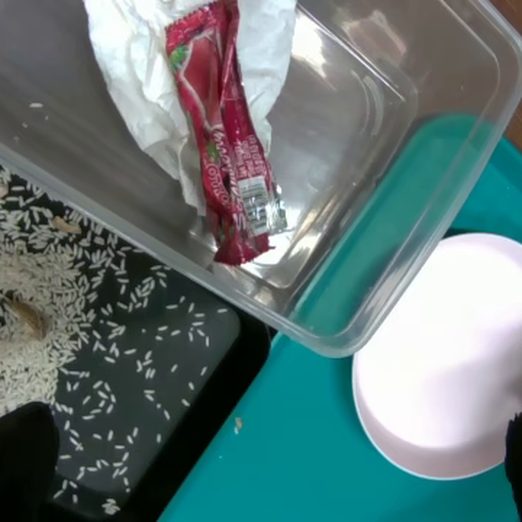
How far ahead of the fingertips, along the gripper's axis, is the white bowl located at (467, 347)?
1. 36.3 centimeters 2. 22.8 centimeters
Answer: 2. 22.8 centimeters
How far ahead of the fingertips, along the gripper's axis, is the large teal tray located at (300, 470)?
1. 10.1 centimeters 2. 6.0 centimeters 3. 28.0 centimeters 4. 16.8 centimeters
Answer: 4. 16.8 centimeters
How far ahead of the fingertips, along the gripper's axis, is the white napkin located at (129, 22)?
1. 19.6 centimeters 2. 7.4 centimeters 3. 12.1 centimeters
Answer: 1. 19.6 centimeters
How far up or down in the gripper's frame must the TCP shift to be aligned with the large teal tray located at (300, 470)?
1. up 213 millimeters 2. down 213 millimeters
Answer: 2. down 213 millimeters
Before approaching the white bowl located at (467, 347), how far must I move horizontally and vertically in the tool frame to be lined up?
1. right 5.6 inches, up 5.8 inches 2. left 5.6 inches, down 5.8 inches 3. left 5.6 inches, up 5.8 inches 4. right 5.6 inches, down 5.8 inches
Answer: 4. right 5.6 inches, down 5.8 inches
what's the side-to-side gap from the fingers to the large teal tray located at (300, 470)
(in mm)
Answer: right 12 millimeters
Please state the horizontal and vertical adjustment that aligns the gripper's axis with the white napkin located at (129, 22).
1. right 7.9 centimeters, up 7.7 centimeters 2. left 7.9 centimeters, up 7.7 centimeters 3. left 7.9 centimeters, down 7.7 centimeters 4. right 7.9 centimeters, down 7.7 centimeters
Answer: 2. left 7.9 centimeters, up 7.7 centimeters
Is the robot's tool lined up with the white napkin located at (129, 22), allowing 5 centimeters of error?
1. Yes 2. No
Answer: 2. No
